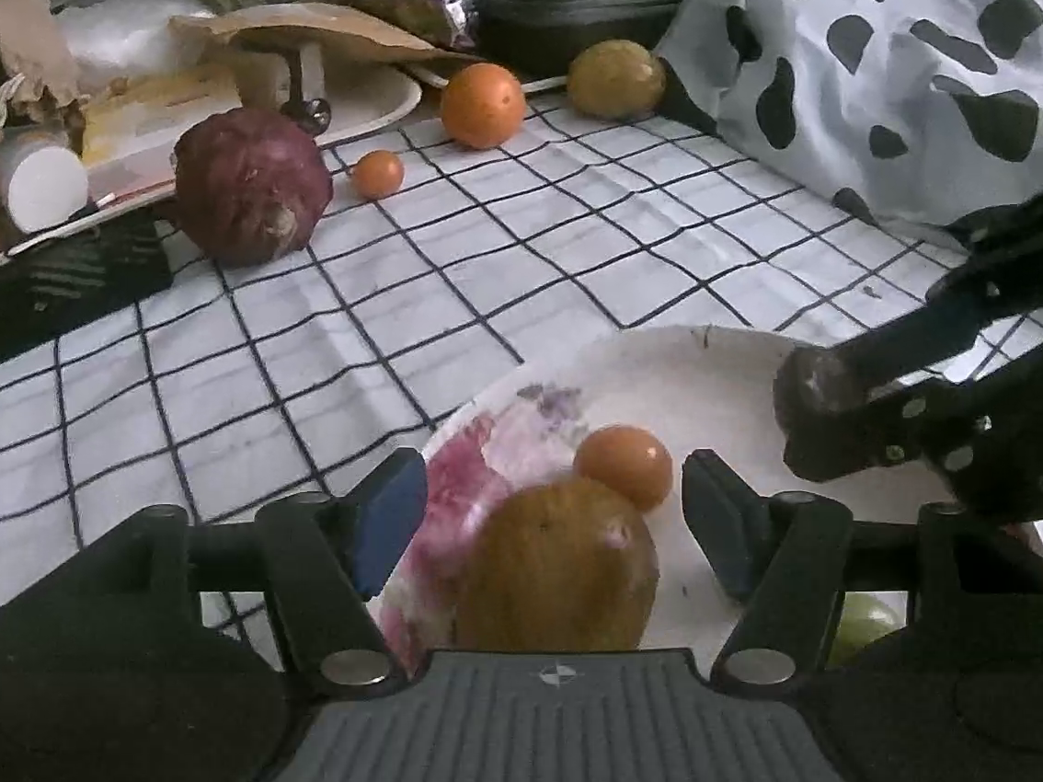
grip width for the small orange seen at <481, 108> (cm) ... 5
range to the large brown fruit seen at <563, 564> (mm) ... 158
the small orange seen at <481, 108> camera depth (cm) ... 39
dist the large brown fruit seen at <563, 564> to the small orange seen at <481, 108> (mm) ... 293
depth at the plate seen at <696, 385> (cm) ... 24
